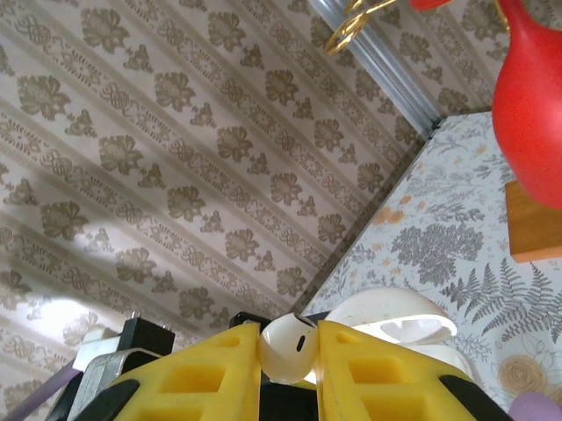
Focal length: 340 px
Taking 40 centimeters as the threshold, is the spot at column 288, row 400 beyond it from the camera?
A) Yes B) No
B) No
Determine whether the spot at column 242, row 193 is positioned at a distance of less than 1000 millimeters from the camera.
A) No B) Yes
B) Yes
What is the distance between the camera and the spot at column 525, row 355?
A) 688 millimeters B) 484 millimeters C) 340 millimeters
C) 340 millimeters
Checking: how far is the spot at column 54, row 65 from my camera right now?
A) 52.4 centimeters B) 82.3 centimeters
A) 52.4 centimeters
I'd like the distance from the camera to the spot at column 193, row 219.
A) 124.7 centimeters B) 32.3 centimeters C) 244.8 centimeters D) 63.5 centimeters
D) 63.5 centimeters
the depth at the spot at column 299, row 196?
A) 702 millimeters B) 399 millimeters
A) 702 millimeters
